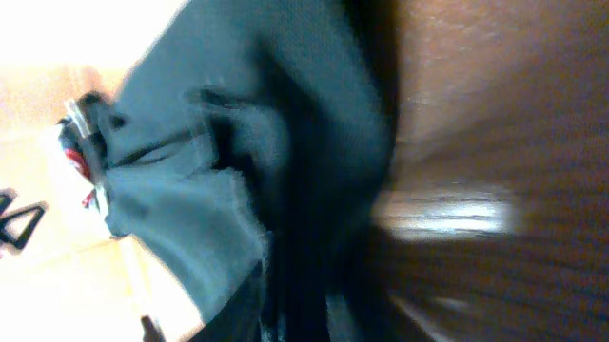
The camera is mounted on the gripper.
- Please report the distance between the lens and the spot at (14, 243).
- Approx. 49.6cm
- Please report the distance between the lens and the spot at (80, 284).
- Approx. 81.2cm
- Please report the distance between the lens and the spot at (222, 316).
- Approx. 6.1cm
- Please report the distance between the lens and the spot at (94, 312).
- Approx. 82.8cm
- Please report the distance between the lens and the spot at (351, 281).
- Approx. 7.9cm
